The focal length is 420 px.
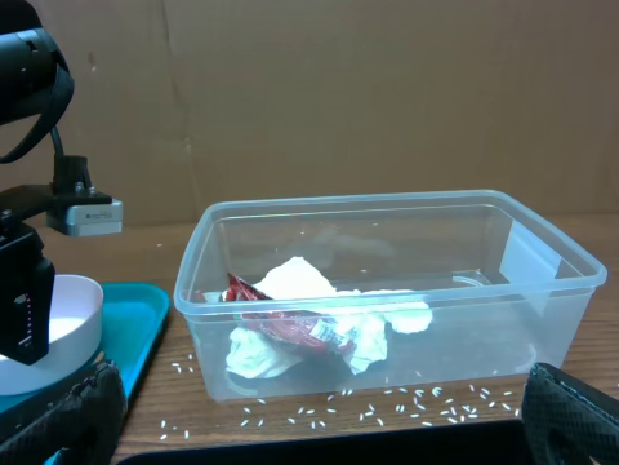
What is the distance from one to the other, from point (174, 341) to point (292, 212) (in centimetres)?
16.9

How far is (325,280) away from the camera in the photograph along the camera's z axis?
453 millimetres

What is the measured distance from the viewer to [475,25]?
52.5 cm

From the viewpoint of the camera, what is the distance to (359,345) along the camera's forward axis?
0.309m

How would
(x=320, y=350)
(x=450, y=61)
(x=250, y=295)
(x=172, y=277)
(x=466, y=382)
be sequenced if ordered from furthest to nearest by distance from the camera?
(x=450, y=61)
(x=172, y=277)
(x=250, y=295)
(x=466, y=382)
(x=320, y=350)

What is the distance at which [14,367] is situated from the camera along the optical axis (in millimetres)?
301

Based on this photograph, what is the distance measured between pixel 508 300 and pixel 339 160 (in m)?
0.359

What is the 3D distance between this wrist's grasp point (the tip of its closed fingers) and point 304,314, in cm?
19.2

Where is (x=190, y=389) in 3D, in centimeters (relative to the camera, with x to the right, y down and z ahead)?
(-9.6, 12.7, 34.1)

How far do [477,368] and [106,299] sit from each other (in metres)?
0.372

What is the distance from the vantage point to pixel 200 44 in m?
0.532

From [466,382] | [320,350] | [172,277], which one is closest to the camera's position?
[320,350]

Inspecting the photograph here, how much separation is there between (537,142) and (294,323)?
1.631 feet

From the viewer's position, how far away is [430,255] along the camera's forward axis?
1.560 ft

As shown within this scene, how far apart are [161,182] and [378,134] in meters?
0.321

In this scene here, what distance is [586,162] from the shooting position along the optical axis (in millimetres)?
611

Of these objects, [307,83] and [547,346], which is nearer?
[547,346]

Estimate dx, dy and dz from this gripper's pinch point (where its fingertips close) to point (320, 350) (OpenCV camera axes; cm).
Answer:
(0.6, 5.2, 21.3)

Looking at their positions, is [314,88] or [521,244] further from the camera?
[314,88]

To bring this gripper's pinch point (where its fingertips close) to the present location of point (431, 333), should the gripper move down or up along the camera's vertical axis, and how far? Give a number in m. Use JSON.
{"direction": "down", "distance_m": 0.041}

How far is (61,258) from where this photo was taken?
0.554 metres

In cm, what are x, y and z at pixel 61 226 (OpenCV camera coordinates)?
(-17.3, -0.4, 29.5)

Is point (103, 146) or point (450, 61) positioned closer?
point (450, 61)

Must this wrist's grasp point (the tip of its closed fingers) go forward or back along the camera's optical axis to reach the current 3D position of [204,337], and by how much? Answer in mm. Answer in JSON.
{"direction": "forward", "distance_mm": 198}

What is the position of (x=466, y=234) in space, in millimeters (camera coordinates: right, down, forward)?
(176, 2, 465)

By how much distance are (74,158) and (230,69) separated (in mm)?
288

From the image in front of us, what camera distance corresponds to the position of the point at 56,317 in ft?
1.263
